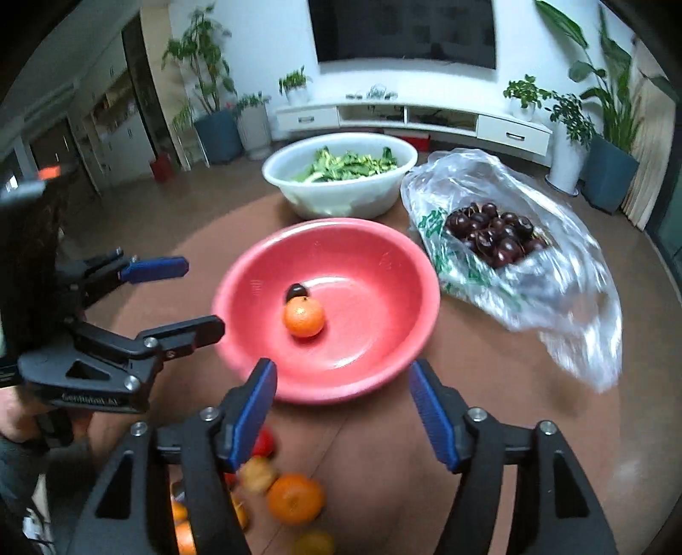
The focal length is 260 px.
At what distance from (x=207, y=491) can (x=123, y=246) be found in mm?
2233

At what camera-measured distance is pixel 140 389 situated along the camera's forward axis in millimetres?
84

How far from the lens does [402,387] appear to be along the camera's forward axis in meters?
0.210

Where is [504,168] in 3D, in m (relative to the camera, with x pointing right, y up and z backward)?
(0.183, 0.143, -0.226)

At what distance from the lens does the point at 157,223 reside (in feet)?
5.159

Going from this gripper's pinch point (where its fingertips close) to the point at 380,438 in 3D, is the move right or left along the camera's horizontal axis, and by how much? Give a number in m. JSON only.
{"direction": "right", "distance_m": 0.030}

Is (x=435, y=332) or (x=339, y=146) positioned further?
(x=339, y=146)

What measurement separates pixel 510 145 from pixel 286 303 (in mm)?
1826

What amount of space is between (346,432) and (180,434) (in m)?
0.151

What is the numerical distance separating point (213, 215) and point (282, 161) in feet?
4.296

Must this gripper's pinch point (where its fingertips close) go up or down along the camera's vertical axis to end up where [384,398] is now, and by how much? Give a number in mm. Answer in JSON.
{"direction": "down", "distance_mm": 50}

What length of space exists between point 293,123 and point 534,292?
82.55 inches

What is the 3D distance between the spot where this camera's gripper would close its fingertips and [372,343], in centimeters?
11.1

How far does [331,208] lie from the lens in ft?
1.085

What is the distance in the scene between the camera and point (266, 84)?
1.606 meters

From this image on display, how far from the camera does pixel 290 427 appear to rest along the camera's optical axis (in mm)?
196

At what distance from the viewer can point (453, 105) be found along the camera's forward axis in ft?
4.291

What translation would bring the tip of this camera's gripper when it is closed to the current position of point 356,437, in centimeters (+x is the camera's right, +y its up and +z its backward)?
(1.1, -7.6, -5.7)

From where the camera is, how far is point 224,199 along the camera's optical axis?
157.5 centimetres

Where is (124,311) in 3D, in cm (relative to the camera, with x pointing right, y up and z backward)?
(-35.1, -2.4, -31.3)

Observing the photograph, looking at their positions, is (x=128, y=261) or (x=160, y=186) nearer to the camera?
(x=128, y=261)

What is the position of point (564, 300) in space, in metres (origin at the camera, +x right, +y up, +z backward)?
(0.213, -0.004, -0.182)

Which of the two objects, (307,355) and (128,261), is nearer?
(128,261)

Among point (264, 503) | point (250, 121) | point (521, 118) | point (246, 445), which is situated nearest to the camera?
point (246, 445)

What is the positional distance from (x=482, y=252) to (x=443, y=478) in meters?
0.230

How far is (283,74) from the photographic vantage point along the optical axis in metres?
1.521

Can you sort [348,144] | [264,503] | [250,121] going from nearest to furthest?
[264,503], [348,144], [250,121]
